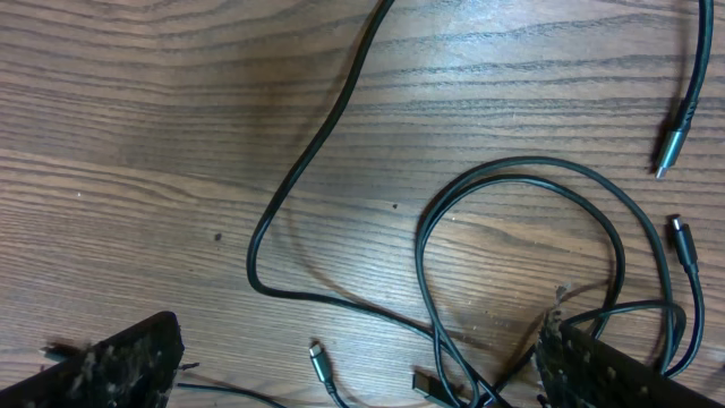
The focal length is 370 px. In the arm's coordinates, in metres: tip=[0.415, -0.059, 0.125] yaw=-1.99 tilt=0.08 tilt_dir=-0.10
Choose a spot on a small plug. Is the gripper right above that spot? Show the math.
Small plug: at (681, 228)
Going straight down, the gripper lands at: (368, 180)
Error right in the image ≈ 0.186 m
Error up in the image ≈ -0.024 m
Image right, in the arm's axes = (cos(yaw), sin(yaw)) = (cos(-1.99), sin(-1.99)) = (-0.407, -0.913)
Image up, in the arm's axes = (-sin(yaw), cos(yaw)) = (0.913, -0.407)
Move = error right * image right + error up * image up = 0.186 * (-0.407, -0.913) + (-0.024) * (0.913, -0.407) = (-0.098, -0.160) m
Goal = tip + move = (0.415, -0.059) + (-0.098, -0.160) = (0.317, -0.219) m
Distance to move = sqrt((-0.098)^2 + (-0.160)^2) = 0.188 m
Lined up (within 0.02 m)? 0.188 >= 0.02, so no
